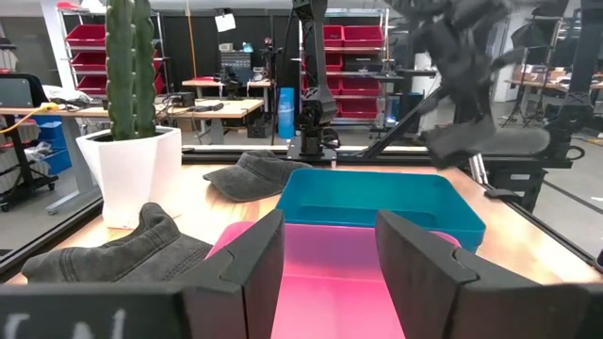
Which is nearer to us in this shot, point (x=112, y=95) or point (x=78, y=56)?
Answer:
point (x=112, y=95)
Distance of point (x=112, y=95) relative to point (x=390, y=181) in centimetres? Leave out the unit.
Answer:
44.8
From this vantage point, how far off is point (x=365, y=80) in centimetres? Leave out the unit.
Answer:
362.6
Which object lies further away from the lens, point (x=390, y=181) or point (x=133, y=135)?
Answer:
point (x=390, y=181)
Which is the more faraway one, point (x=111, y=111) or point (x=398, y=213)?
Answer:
point (x=398, y=213)
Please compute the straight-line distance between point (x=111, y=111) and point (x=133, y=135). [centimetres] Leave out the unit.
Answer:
4.4
